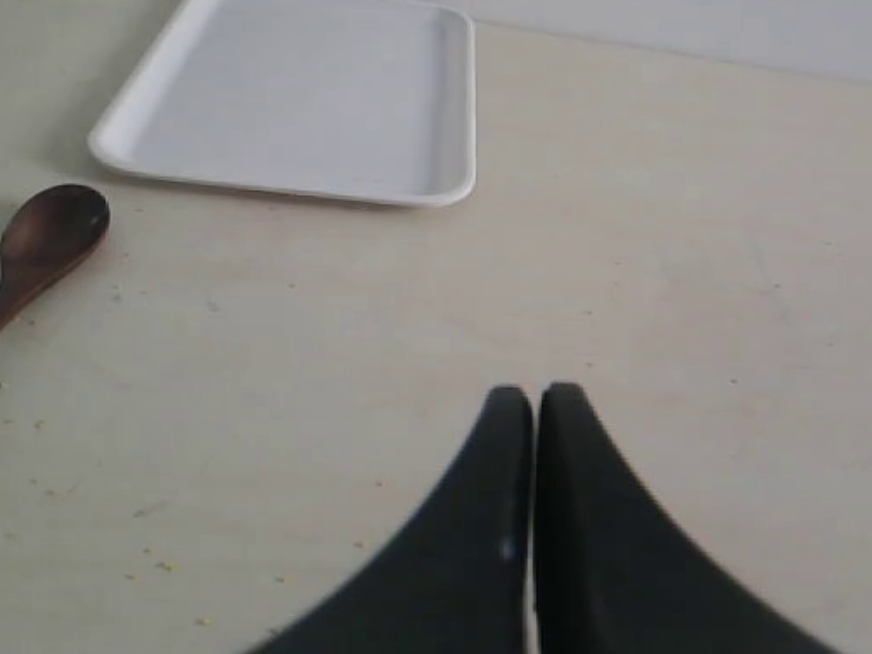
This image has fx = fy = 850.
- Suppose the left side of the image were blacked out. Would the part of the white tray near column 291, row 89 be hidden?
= yes
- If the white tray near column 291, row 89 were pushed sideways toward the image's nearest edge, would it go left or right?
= left
